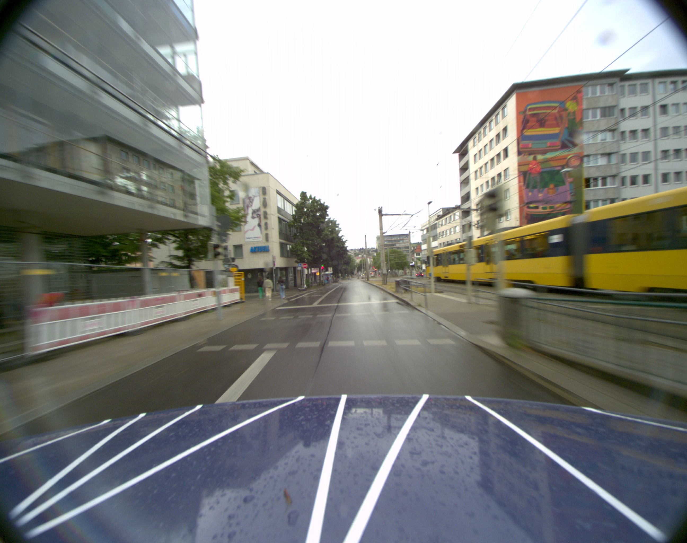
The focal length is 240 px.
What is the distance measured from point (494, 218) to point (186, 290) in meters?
20.6

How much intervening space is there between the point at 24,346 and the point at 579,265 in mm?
17246

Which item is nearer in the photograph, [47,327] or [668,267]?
[47,327]

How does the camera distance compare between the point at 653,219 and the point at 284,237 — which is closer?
the point at 653,219

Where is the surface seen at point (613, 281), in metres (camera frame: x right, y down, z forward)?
(9.20, 0.26, 8.27)

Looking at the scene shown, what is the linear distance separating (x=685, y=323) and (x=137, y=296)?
26.2 m

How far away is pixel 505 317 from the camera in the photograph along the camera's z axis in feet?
14.4

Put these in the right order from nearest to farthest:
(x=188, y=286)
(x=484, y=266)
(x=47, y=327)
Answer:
(x=47, y=327) < (x=484, y=266) < (x=188, y=286)

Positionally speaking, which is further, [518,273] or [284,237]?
[284,237]

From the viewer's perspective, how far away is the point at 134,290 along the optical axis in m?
17.2

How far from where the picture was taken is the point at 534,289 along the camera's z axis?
12090mm

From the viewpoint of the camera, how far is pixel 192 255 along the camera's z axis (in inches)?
670

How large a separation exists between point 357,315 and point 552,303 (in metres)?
8.39

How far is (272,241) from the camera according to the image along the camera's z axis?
27.2 m

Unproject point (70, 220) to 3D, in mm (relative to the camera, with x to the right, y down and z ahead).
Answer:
(-11780, -2284, 10375)

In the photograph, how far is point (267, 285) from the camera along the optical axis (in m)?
17.0

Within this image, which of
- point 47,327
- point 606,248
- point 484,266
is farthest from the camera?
point 484,266

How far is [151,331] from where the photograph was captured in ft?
26.7

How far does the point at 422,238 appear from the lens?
253 feet

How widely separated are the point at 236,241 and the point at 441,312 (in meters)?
25.0

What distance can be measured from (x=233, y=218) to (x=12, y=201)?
33.1ft

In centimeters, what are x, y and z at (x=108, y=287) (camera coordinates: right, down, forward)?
(-1708, 98, 1739)

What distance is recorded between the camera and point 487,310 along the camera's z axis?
364 inches
